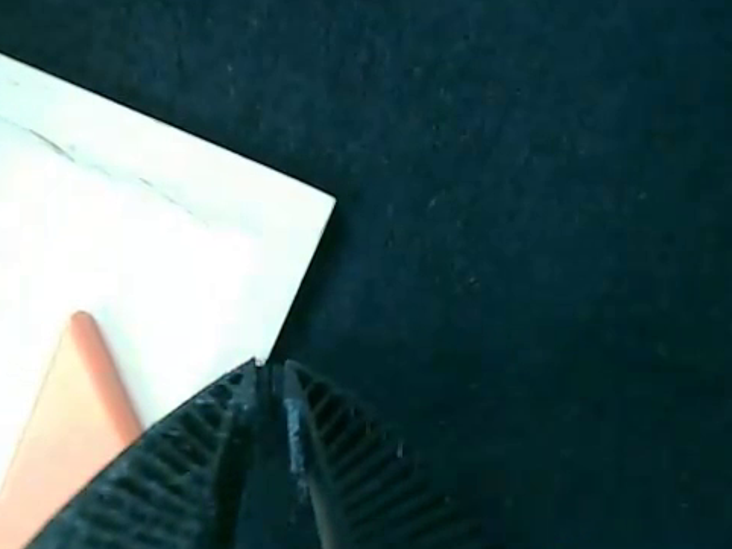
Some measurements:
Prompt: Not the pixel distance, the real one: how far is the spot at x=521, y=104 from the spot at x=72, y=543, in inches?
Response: 4 inches

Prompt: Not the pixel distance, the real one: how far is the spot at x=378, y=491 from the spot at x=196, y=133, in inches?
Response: 3 inches

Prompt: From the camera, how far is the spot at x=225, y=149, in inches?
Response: 5 inches

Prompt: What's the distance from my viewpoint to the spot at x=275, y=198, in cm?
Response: 12 centimetres

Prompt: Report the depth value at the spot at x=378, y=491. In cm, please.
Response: 10 centimetres

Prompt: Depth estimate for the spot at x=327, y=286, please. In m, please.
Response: 0.13 metres

